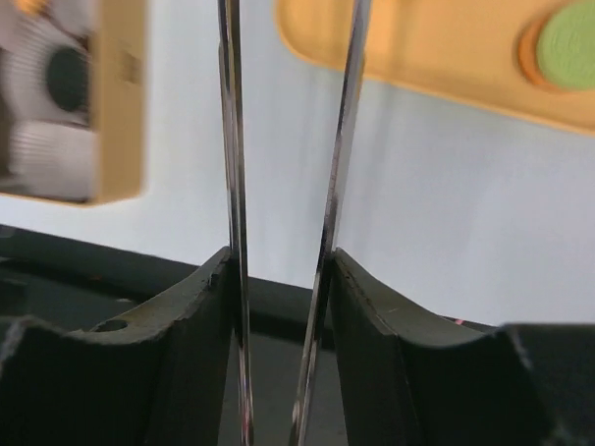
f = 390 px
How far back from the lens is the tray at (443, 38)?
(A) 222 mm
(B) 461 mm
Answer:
A
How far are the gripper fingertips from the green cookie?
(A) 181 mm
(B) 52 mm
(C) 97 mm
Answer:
A
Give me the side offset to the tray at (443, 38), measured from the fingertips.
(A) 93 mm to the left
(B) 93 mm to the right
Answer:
B
